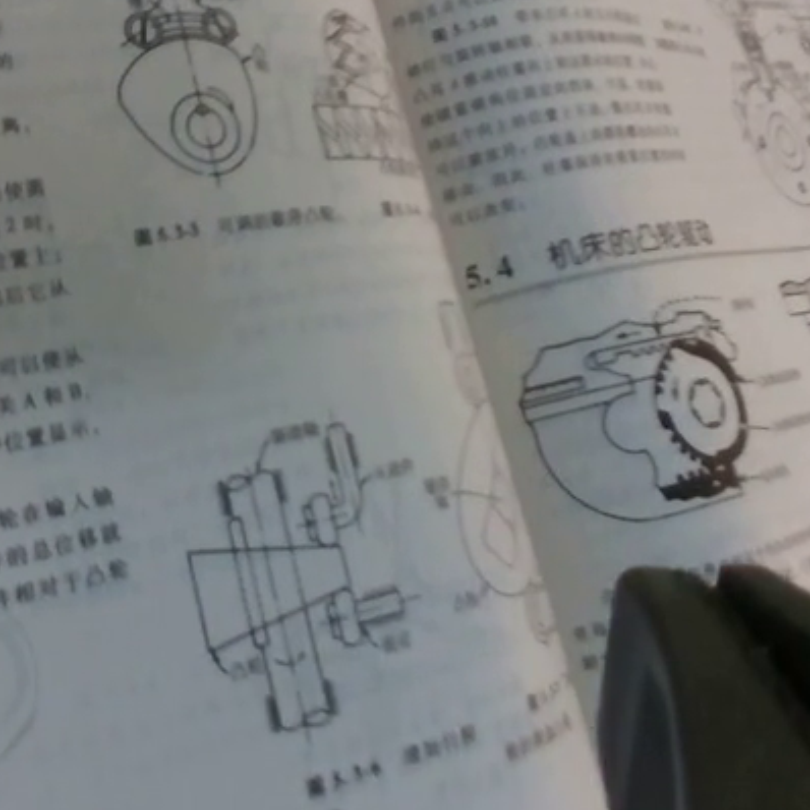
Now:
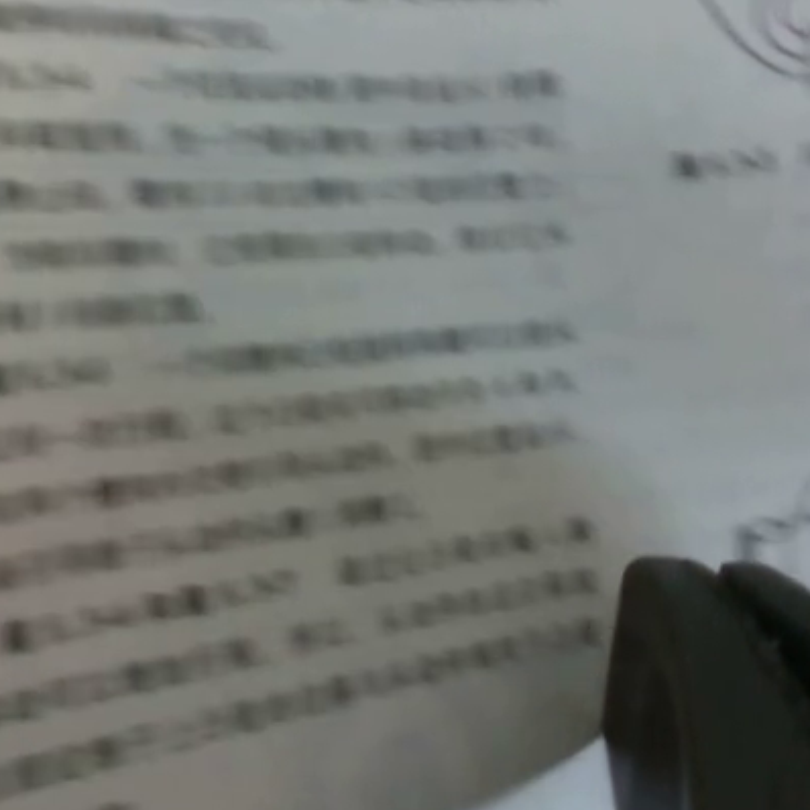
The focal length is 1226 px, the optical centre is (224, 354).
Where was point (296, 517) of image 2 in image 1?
out of view
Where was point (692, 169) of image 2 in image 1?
[146, 239]
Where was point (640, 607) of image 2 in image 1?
on the gripper
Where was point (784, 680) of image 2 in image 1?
on the gripper
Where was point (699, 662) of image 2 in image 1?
on the gripper
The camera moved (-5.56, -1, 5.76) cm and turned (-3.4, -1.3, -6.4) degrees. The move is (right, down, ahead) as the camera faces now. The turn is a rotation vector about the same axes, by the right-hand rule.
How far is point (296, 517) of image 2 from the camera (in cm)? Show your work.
In image 1: out of view, so can't triangulate
Estimated depth: about 11.8 cm
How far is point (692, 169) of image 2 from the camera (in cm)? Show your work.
In image 1: (146, 239)
Lens distortion: small
With the camera's turn undone = (146, 239) rotated by (3.4, 1.3, 6.4) degrees = (191, 159)
Disparity in x = 191 - 692 = -501 px
Pixels from centre = 191 - 224 = -33 px
Depth = (focal length * move right - pixels from centre * move ahead) / disparity = (1226 * (-5.56) - (-33) * 5.76) / (-501) = (-6816.56 - (-190.08)) / (-501) = -6626.48 / (-501) = 13.2 cm
